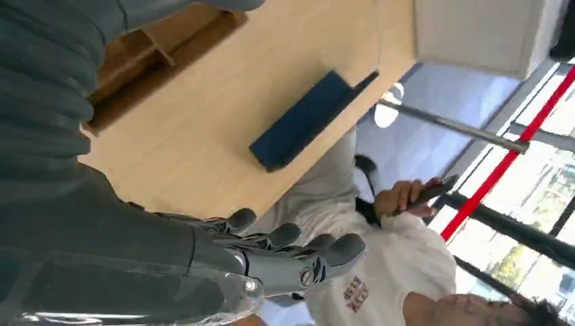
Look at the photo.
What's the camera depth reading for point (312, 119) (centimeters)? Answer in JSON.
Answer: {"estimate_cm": 49.3}
